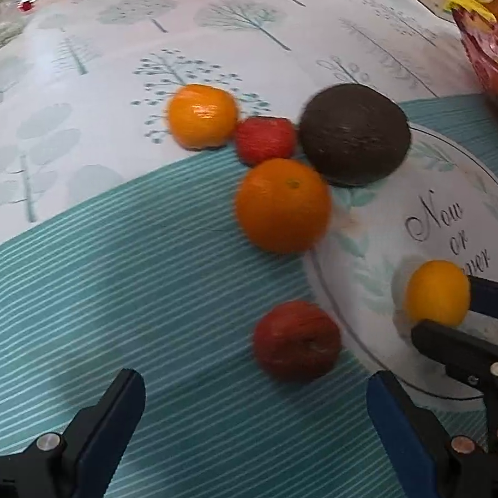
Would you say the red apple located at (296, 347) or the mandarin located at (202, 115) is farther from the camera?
the mandarin
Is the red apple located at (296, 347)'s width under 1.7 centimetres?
no
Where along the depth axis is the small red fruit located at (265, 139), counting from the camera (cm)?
15.8 centimetres
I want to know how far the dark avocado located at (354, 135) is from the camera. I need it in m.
0.142 metres
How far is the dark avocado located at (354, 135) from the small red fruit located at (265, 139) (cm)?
4.5 centimetres
